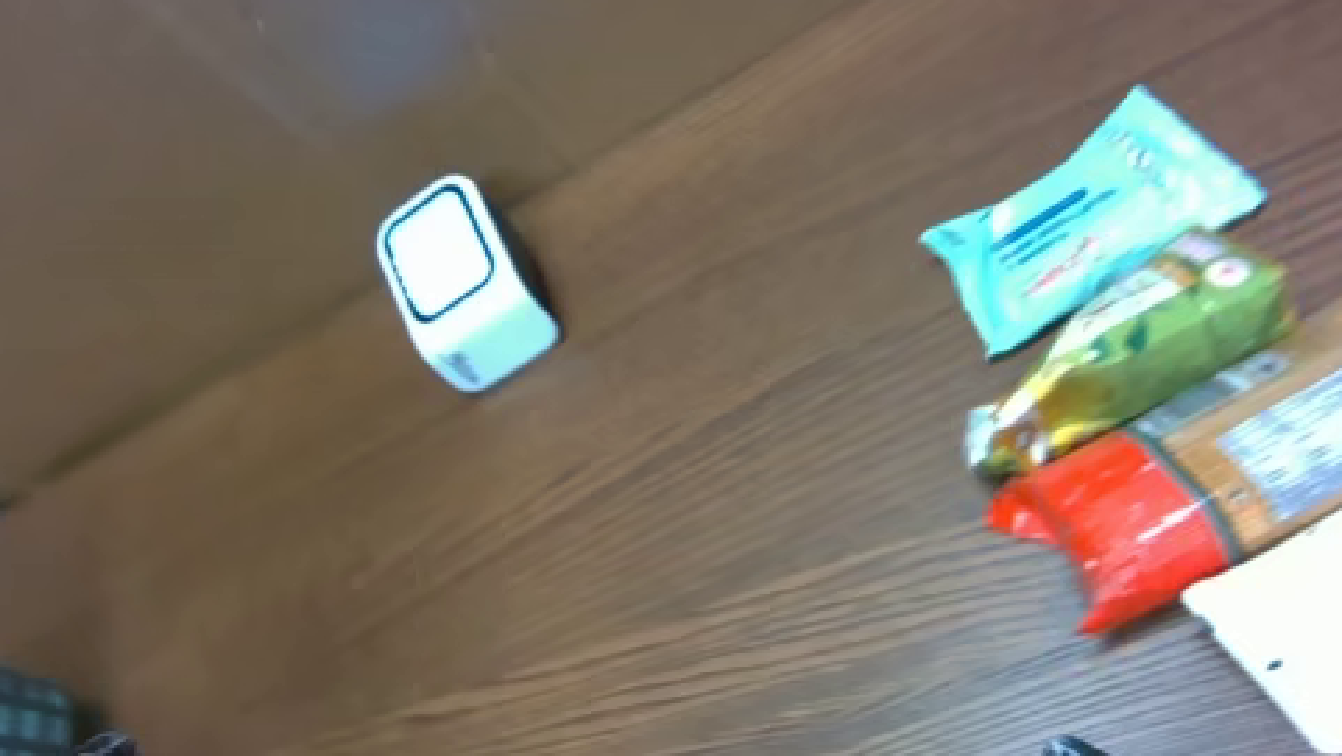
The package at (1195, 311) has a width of 0.053 metres.
